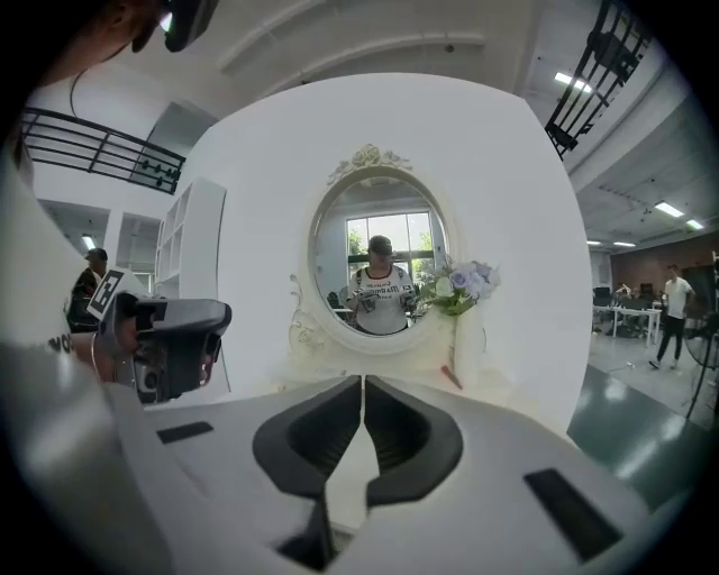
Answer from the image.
Question: How far does the surface at (284, 292) lie from the point of view of this shot, in cm?
Answer: Around 62.5 centimetres.

Question: What's the camera depth reading for the surface at (235, 271), in cm?
Answer: Around 76.8 centimetres.

Question: What's the camera's distance to the surface at (425, 363), in cm?
Answer: Around 47.8 centimetres.

Question: what's the real distance the surface at (381, 254) to the surface at (475, 207)
Use cm.
Answer: Around 33.1 centimetres.

Question: The surface at (425, 363) from the surface at (346, 194), distance, in cm?
Answer: Around 63.1 centimetres.

Question: Could you tell me how far apart the surface at (235, 271) and the surface at (413, 293) really are, in cm?
Answer: Around 87.2 centimetres.

